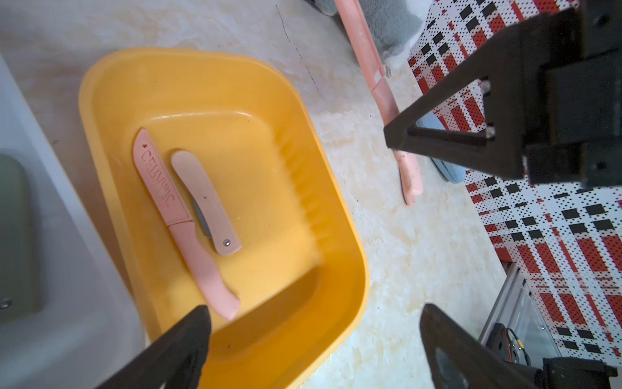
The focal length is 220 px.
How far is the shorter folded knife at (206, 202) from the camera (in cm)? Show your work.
True size ≈ 10.2 cm
Edges: (179, 150), (233, 253)
Size in the image = sqrt((233 - 179)^2 + (253 - 150)^2) = 116 px
Distance = focal length * true size / size in the image = 220 * 10.2 / 116 = 19.3 cm
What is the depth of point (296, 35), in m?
0.35
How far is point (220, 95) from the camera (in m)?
0.22
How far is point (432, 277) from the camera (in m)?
0.35
